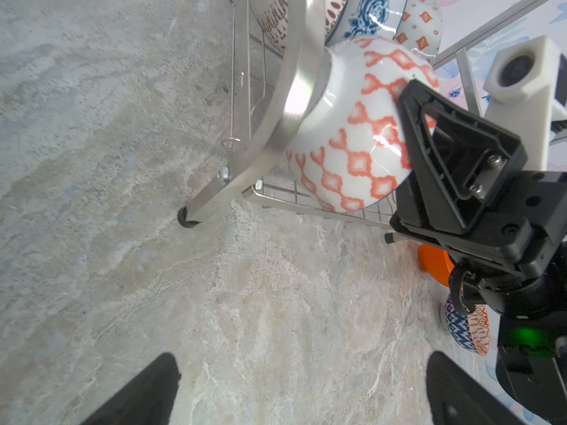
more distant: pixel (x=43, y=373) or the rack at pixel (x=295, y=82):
Pixel (x=43, y=373)
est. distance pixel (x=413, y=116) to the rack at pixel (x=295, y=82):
7.2 cm
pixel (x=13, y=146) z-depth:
15.5 cm
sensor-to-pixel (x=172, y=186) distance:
20.4 cm
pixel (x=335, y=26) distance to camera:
21.8 cm
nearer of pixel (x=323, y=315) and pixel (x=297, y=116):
Pixel (x=297, y=116)
